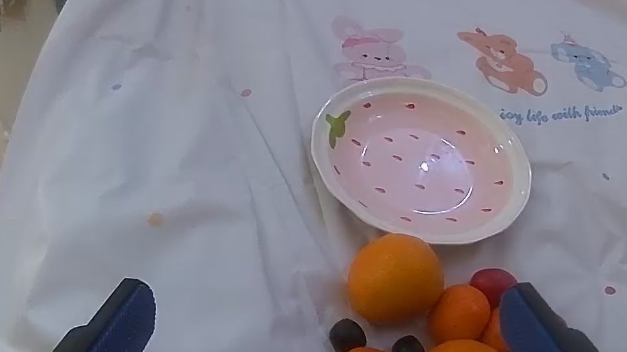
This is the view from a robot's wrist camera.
Prompt: Before I do anything, I need to know how wide the big orange at (x=394, y=282) is. Roughly is fine.
Response: 0.06 m

Prompt: Is the big orange at (x=394, y=282) nearer the camera than the pink strawberry-patterned oval ceramic dish, or is it the reverse?
Response: the big orange

